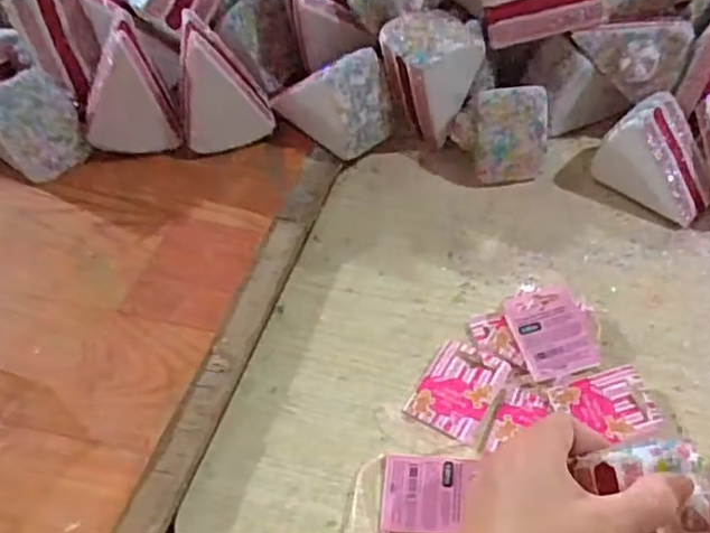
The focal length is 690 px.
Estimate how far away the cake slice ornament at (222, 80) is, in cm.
50.0
